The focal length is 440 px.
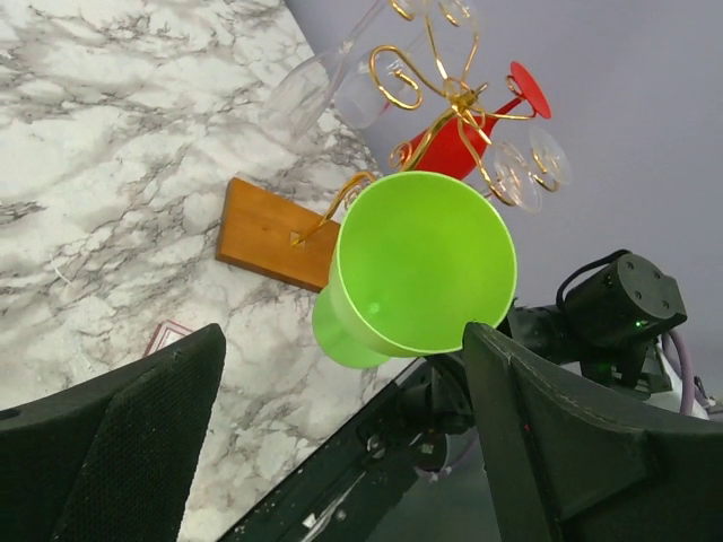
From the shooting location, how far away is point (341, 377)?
60.7 centimetres

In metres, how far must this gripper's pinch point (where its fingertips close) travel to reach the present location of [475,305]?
0.10

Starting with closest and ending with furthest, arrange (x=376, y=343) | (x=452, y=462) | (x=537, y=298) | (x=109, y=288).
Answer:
(x=376, y=343)
(x=109, y=288)
(x=452, y=462)
(x=537, y=298)

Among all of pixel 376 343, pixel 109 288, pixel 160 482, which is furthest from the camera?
pixel 109 288

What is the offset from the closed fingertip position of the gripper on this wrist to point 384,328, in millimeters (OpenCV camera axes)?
(19, 12, 115)

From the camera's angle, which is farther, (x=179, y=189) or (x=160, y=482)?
(x=179, y=189)

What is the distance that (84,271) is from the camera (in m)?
0.45

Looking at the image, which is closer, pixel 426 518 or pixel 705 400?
pixel 705 400

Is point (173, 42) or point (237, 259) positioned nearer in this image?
point (237, 259)

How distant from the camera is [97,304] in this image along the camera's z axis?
443 mm

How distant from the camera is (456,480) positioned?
2.197 ft

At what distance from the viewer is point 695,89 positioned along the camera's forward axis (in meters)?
0.57

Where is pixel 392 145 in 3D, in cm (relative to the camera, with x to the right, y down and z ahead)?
(5.3, -26.0, 87.1)

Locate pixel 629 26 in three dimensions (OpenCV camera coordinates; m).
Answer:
(0.356, -0.337, 0.589)

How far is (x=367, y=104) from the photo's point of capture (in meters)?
0.53

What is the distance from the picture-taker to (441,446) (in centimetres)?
67.7

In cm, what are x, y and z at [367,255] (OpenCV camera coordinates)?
(0.1, -1.2, 24.8)

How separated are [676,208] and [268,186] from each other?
59.1cm

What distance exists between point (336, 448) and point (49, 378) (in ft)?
1.06

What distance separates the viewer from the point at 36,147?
459 millimetres

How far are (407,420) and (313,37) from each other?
29.82 inches

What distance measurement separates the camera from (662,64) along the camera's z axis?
0.58 metres

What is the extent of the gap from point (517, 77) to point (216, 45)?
1.549 ft

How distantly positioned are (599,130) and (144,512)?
29.09 inches

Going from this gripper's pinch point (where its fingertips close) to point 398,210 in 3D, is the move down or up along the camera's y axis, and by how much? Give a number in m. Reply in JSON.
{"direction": "up", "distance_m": 0.052}

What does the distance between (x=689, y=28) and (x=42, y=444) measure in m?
0.75

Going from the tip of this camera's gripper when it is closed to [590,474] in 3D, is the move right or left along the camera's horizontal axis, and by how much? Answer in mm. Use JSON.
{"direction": "right", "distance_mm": 43}
